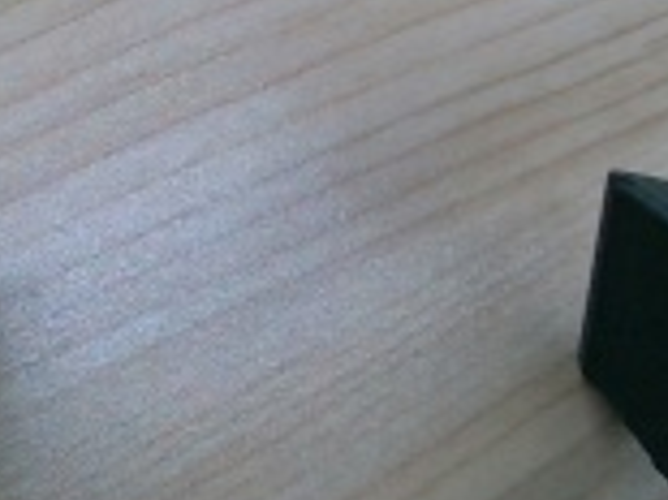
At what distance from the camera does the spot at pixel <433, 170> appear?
roughly 121 millimeters
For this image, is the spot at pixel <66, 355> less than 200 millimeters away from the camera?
yes
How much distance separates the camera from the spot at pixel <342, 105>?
roughly 123 millimeters
